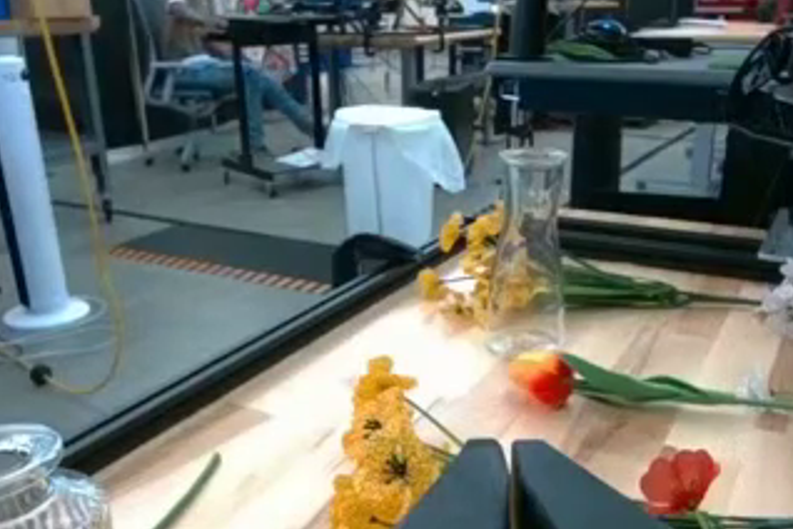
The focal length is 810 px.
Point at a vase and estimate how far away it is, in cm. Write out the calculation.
Location: (524, 278)
Edge pixels: (497, 251), (559, 253)
Apparent size = √((559 - 497)² + (253 - 251)²) = 62 px
True size ≈ 4.4 cm
Distance = focal length × true size / apparent size = 810 × 4.4 / 62 = 57.5 cm
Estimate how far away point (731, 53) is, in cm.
116.5
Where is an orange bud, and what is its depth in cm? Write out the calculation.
Location: (537, 370)
Edge pixels: (519, 355), (570, 395)
Apparent size = √((570 - 519)² + (395 - 355)²) = 65 px
True size ≈ 4.0 cm
Distance = focal length × true size / apparent size = 810 × 4.0 / 65 = 49.8 cm
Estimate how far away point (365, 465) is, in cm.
32.8
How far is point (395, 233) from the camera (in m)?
3.52
